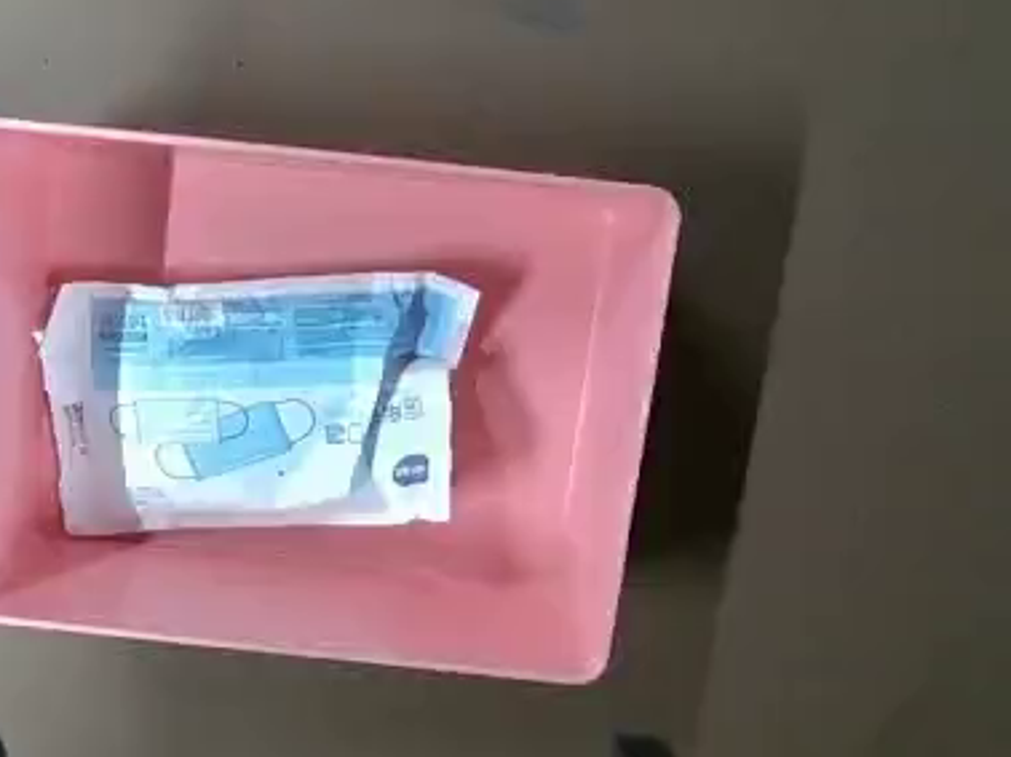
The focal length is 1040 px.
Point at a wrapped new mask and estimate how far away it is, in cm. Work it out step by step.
Position in the image: (258, 407)
Edges: (51, 409), (449, 395)
Size in the image = sqrt((449 - 51)^2 + (409 - 395)^2) = 398 px
Real size ≈ 22.0 cm
Depth = focal length * real size / size in the image = 1040 * 22.0 / 398 = 57.5 cm
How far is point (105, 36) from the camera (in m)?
0.544
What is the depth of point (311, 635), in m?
0.515
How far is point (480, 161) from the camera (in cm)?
55.2
